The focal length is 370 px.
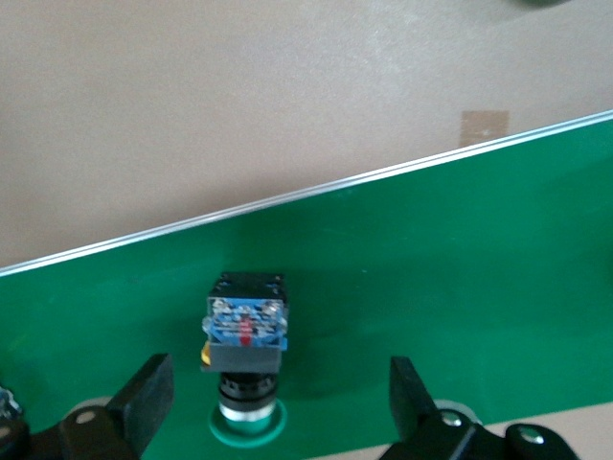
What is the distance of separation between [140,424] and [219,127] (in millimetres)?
172

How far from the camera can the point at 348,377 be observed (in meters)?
0.20

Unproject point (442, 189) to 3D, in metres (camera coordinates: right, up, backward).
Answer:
(0.063, 0.020, -0.175)

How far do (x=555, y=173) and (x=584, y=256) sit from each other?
45 millimetres

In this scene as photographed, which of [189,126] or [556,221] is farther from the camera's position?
[189,126]

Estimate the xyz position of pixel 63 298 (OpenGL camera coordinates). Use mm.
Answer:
(-130, -36, -195)

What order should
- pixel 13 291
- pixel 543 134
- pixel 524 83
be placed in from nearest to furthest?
pixel 543 134 < pixel 13 291 < pixel 524 83

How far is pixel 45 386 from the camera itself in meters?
0.21

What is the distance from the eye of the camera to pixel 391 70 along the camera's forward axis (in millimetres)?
223

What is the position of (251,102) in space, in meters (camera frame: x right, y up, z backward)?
(-0.036, 0.081, -0.230)

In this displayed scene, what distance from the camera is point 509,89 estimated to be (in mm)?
224

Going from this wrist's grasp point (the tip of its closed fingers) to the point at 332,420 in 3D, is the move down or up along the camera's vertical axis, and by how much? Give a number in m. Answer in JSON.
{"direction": "down", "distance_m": 0.048}

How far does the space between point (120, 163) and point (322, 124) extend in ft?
0.44

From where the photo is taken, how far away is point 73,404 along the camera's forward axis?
0.705ft

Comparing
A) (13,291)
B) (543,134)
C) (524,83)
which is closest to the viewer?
(543,134)

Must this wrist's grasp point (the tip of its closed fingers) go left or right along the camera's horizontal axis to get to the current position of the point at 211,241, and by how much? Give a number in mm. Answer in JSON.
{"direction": "left", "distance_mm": 38}

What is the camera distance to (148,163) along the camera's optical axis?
24.2cm

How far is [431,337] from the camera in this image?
7.63 inches

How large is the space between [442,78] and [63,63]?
0.23 meters

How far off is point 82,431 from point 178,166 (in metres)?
0.17

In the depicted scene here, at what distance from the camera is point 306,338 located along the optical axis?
19.8 centimetres

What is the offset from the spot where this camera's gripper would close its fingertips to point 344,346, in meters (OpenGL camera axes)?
(0.030, -0.002, -0.034)

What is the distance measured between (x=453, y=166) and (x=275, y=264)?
98 mm

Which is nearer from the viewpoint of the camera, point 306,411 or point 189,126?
point 306,411

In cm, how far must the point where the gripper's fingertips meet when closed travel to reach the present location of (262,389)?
1.8

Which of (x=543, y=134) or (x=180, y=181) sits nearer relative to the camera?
(x=543, y=134)

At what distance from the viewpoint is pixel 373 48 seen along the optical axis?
0.723 feet
